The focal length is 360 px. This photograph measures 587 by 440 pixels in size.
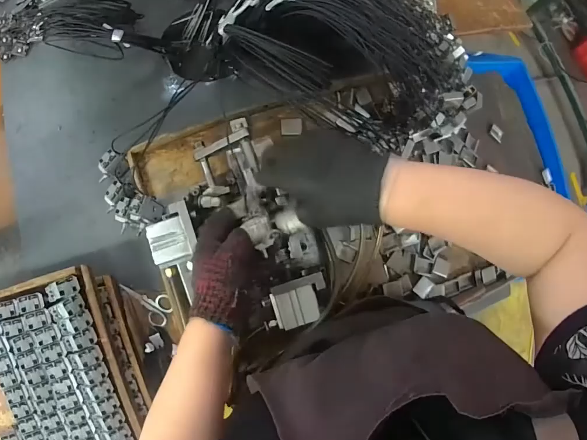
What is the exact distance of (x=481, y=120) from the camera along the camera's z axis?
65.6 cm

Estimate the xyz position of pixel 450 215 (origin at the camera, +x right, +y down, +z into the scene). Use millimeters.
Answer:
(137, -6, 291)

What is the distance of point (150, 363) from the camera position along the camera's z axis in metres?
0.503

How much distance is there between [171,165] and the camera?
0.549 meters

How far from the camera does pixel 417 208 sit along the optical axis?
29.0 cm

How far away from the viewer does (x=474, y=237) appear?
11.44 inches

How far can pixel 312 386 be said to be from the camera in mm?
251

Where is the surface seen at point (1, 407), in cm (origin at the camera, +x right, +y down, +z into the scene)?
(-47.4, 31.0, 38.6)

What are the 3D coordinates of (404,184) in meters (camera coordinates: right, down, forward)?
(0.094, -0.031, 0.294)

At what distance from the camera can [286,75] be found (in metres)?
0.456

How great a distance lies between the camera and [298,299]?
1.573ft

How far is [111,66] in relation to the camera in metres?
0.553
